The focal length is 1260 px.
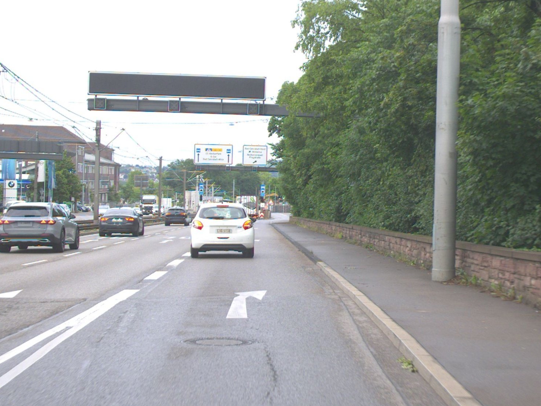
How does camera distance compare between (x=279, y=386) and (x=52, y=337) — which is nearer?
(x=279, y=386)

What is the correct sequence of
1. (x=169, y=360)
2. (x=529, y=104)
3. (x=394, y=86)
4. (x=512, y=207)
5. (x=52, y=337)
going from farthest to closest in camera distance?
(x=394, y=86), (x=512, y=207), (x=529, y=104), (x=52, y=337), (x=169, y=360)

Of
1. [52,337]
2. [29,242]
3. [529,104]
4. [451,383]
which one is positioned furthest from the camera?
[29,242]

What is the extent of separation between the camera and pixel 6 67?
147 feet

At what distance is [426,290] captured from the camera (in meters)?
18.7

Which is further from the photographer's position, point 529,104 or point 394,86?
point 394,86

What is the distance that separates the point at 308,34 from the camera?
1623 inches

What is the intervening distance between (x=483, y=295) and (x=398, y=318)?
3761 millimetres

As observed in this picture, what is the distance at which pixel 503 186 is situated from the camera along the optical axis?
69.0 ft

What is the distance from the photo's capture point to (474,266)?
69.1ft

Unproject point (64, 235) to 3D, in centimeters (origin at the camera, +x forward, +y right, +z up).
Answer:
(3592, -588, -93)

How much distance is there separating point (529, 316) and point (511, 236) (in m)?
6.35

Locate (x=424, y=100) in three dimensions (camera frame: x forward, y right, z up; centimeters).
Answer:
(2547, 313, 206)

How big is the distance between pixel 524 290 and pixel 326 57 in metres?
26.5

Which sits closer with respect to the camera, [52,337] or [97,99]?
[52,337]

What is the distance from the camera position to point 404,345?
40.1 ft

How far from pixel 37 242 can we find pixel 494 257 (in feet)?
65.0

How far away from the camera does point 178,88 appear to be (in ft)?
176

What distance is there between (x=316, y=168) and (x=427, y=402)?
69.7 metres

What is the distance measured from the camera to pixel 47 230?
35308 mm

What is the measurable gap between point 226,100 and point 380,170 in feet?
44.5

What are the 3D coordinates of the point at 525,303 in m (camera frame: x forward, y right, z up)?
(16.37, 3.33, -1.31)

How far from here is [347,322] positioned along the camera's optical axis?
1463 centimetres
